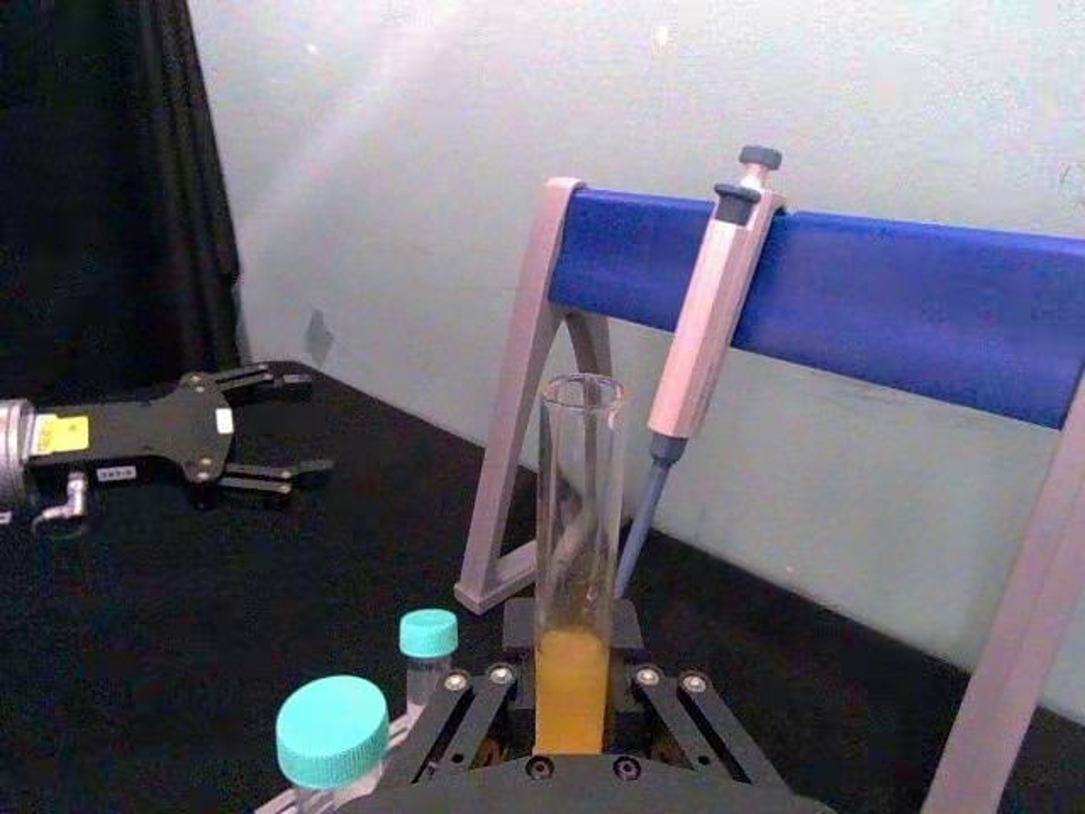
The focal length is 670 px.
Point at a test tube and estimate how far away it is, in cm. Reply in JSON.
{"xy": [573, 487], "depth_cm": 12.0}
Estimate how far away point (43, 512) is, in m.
0.326
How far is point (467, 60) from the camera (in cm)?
55.8
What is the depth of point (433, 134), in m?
0.608
